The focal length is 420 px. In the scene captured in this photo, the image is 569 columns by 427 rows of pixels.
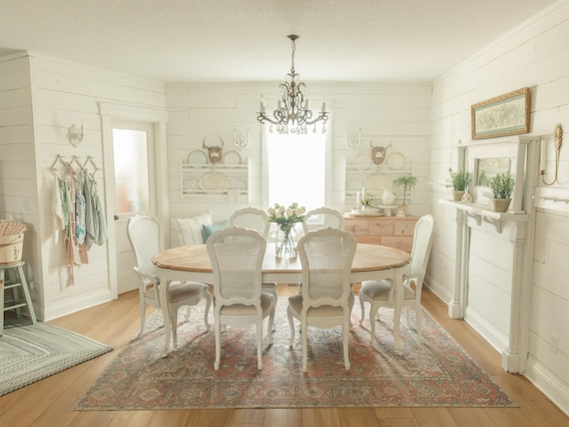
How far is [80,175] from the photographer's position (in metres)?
4.30

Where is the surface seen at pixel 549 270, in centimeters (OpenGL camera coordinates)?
(170, -36, -267)

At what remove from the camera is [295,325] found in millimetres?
3891

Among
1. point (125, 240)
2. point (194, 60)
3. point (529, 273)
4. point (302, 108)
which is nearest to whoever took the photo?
point (529, 273)

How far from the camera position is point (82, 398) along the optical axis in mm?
2723

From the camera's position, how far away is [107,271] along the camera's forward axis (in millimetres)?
4687

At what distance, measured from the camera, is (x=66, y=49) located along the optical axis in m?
3.76

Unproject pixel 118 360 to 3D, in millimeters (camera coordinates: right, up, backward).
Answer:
(-1265, -1120, -3242)

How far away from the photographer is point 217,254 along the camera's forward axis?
114 inches

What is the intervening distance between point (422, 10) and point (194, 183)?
3.48m

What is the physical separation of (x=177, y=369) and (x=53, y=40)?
2.81m

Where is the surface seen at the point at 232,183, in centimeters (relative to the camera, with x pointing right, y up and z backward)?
(-66, 38, -540)

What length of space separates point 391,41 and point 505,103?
103cm

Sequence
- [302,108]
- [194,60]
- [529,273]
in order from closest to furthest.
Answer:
1. [529,273]
2. [302,108]
3. [194,60]

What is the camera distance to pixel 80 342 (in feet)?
11.7

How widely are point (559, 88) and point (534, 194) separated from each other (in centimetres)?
68

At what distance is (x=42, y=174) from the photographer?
398cm

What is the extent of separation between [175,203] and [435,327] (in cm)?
340

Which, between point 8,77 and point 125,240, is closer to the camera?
point 8,77

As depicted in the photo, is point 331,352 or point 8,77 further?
point 8,77

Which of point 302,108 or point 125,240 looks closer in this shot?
point 302,108

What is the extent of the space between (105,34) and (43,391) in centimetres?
263

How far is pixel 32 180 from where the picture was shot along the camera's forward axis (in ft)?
13.0
